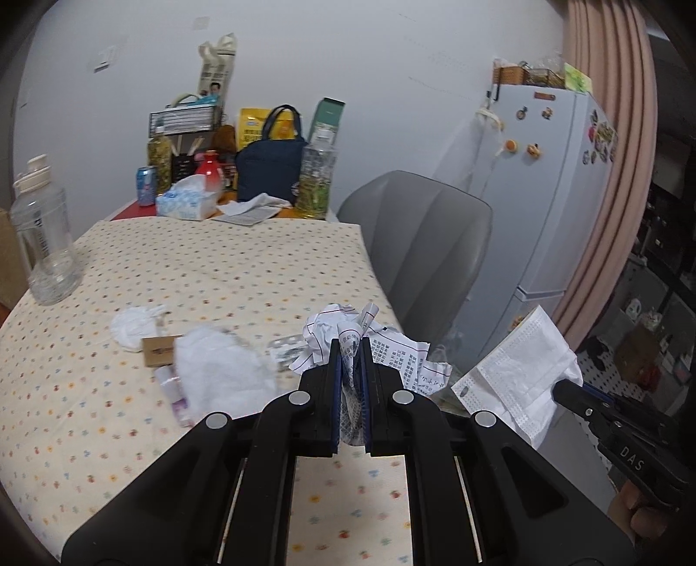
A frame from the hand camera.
Measured point to point, the white tissue wad at column 217, row 369 and the small wrapper at column 174, row 392 are 5.0 cm apart.
Of the small brown card at column 158, row 351 and the blister pack at column 287, row 345, the one farther from the camera is the blister pack.
The spot at column 154, row 426 appears at a camera distance of 16.8 cm.
The camera sees the crumpled printed paper at column 391, row 347 at a depth of 13.9 cm.
Between the white tissue wad at column 217, row 369 and the dotted tablecloth at column 217, row 261, the one that comes first in depth is the white tissue wad.
Looking through the camera, the tissue box at column 186, row 200 is about 51.4 cm away.
Of the small wrapper at column 174, row 392 and the spot at column 226, row 316, the one in front from the camera's view is the small wrapper at column 174, row 392.
